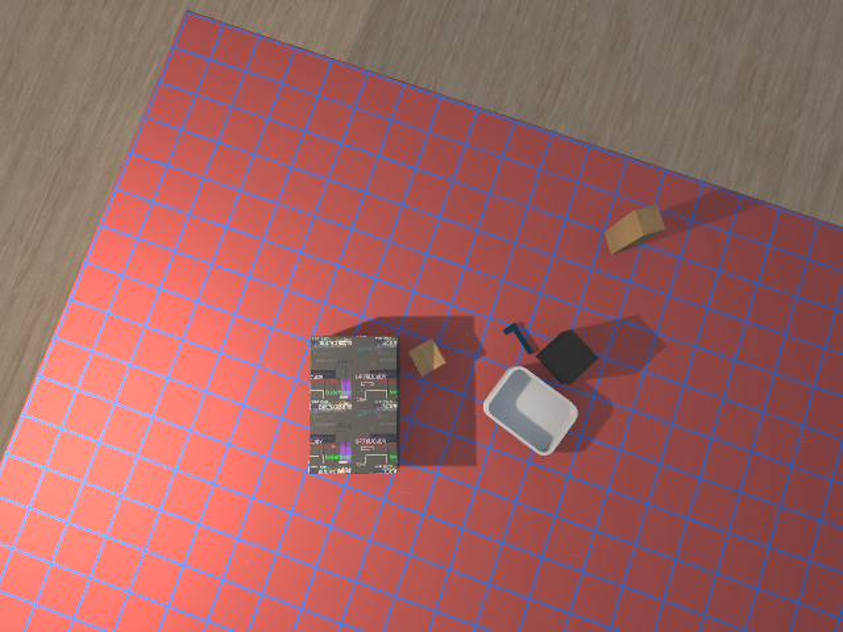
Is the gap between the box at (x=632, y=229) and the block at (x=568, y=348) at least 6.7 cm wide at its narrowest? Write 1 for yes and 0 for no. 1
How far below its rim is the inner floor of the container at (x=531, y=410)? 2.2 cm.
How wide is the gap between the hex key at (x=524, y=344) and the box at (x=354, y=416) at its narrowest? 13.5 cm.
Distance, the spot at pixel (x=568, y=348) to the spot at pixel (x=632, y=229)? 15.8 cm.
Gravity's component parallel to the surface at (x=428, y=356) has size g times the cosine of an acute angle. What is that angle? 90 degrees.
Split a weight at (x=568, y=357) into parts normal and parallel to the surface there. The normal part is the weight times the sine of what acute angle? 90 degrees.
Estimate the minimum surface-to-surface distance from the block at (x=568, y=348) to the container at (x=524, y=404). 1.4 cm.
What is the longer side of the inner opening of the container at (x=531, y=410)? 9.3 cm.
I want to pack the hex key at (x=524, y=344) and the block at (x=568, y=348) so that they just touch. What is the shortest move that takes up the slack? 0.6 cm.
